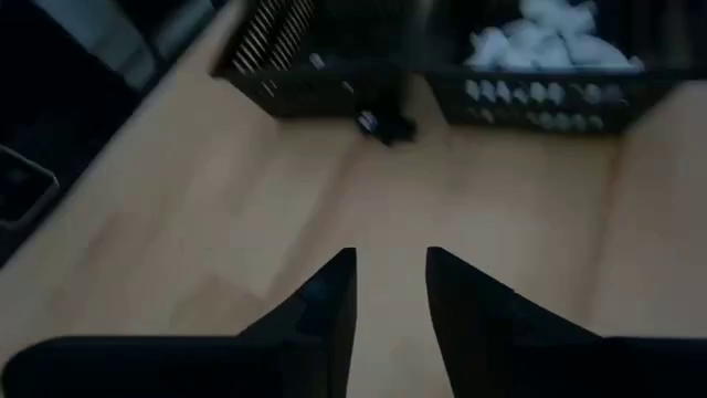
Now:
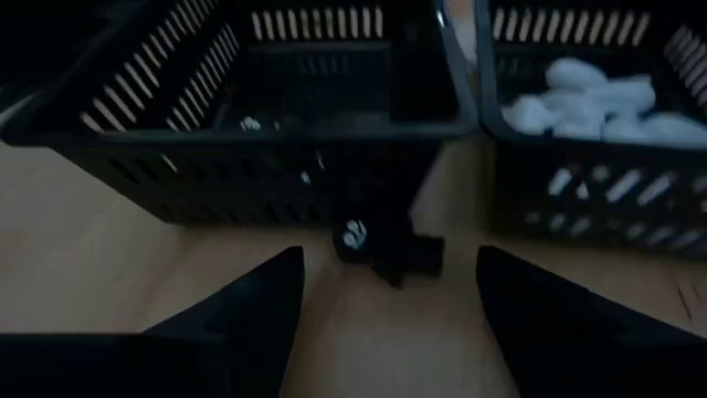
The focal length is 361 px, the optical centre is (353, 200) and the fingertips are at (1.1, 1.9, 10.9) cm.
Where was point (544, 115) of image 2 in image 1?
[501, 41]
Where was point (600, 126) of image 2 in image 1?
[532, 48]
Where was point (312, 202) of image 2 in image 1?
[344, 101]
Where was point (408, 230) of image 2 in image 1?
[397, 117]
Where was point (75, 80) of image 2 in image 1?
[229, 43]
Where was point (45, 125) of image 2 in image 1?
[222, 67]
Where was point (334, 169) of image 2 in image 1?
[355, 85]
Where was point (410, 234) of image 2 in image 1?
[398, 119]
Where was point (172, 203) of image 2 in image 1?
[278, 108]
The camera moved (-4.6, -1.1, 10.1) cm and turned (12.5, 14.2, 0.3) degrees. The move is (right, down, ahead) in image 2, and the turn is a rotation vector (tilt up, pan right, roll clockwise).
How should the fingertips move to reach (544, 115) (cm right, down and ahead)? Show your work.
Match in image 1: (501, 41)
Lens distortion: small
With the camera's turn undone = (501, 41) rotated by (-12.5, -14.2, -0.3) degrees = (398, 135)
Disparity in x = 398 - 544 = -146 px
Pixels from centre = 398 - 353 = 45 px
Depth = (focal length * move right - pixels from centre * move ahead) / disparity = (361 * (-4.6) - 45 * 10.1) / (-146) = (-1660.6 - 454.5) / (-146) = -2115.1 / (-146) = 14.5 cm
Right of the camera ≈ 7.8 cm
Down from the camera ≈ -3.5 cm
Offset = (right, down, depth) - fingertips = (7.8, -3.5, 14.5) - (1.1, 1.9, 10.9) = (6.7, -5.4, 3.6) cm
Would closing now pinch that exact spot? no
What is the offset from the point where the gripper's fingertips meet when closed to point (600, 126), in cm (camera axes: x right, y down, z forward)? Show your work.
Match in image 1: (532, 48)
Lens distortion: small
With the camera's turn undone = (532, 48) rotated by (-12.5, -14.2, -0.3) degrees = (423, 142)
Disparity in x = 423 - 600 = -177 px
Pixels from centre = 423 - 353 = 70 px
Depth = (focal length * move right - pixels from centre * move ahead) / disparity = (361 * (-4.6) - 70 * 10.1) / (-177) = (-1660.6 - 707) / (-177) = -2367.6 / (-177) = 13.4 cm
Right of the camera = (x - centre x) * depth / focal length = (600 - 353) * 13.4 / 361 = 9.2 cm
Down from the camera = (y - centre y) * depth / focal length = (126 - 200) * 13.4 / 361 = -2.7 cm
Offset = (right, down, depth) - fingertips = (9.2, -2.7, 13.4) - (1.1, 1.9, 10.9) = (8.1, -4.6, 2.5) cm
Would closing now pinch that exact spot? no
